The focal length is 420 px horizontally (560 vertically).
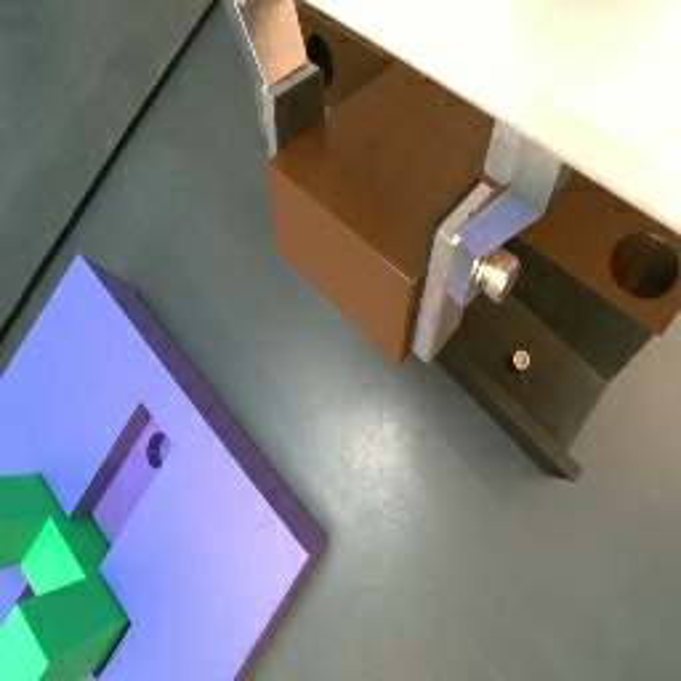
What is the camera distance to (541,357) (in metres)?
0.269

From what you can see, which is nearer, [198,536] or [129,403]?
[198,536]

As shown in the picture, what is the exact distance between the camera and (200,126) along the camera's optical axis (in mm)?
359

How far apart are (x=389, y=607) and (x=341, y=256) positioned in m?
0.206

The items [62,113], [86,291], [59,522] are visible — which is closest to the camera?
[59,522]

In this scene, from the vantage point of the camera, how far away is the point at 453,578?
0.267 meters

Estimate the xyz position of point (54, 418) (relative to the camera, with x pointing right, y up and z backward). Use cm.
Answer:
(-19.1, -3.9, -28.4)

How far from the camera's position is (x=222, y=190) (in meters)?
0.345

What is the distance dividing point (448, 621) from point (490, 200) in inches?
8.85

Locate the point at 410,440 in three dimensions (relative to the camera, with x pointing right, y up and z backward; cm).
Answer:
(5.4, -5.0, -28.5)

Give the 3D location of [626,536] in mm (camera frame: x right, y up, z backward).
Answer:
(178, -88, -250)

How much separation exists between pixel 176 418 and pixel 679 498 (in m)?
0.309

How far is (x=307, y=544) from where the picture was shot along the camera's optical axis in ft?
0.805

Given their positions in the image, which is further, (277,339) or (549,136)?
(277,339)

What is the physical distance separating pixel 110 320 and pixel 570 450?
31.2 centimetres

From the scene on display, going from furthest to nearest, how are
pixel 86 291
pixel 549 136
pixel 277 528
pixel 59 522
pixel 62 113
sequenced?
pixel 62 113 > pixel 86 291 > pixel 59 522 > pixel 277 528 > pixel 549 136

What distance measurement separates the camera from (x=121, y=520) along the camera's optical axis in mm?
284

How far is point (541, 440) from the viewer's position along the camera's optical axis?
0.735 ft

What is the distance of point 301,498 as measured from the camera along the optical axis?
0.966 ft

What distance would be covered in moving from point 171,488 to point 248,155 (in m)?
0.206

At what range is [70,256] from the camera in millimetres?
369

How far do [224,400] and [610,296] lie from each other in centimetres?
25.2
